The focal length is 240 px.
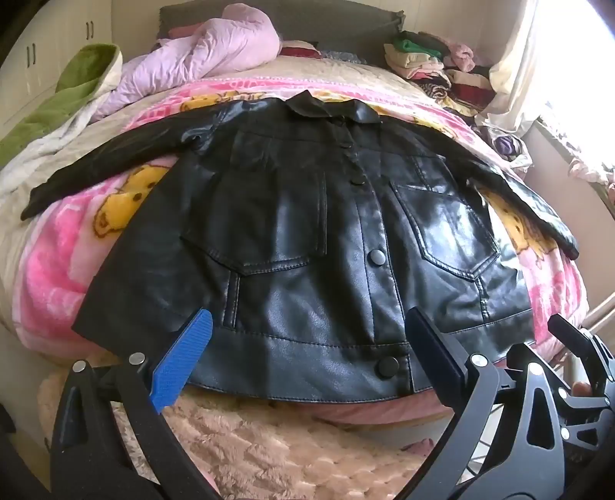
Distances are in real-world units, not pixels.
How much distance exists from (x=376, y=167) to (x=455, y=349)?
297 millimetres

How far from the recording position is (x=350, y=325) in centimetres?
16.6

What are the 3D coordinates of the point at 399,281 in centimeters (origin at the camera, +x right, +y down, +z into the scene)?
(8.1, 3.2, 19.5)

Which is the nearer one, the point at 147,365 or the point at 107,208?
the point at 147,365

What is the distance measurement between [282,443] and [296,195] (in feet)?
0.718

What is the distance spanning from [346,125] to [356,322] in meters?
0.367

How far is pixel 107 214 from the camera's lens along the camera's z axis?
196mm

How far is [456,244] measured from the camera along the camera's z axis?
232 millimetres

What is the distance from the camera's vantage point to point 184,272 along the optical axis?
0.524ft

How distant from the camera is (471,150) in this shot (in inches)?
18.25

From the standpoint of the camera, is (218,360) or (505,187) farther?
(505,187)

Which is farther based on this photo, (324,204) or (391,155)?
(391,155)

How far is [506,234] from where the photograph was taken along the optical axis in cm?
24.9

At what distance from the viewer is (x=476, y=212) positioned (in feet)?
0.907

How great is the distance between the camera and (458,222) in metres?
0.258

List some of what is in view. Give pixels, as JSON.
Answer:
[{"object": "pink blanket", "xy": [58, 246]}]

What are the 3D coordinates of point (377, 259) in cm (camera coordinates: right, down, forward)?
(6.3, 1.3, 20.5)

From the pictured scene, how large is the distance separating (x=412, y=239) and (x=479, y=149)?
55.8 centimetres
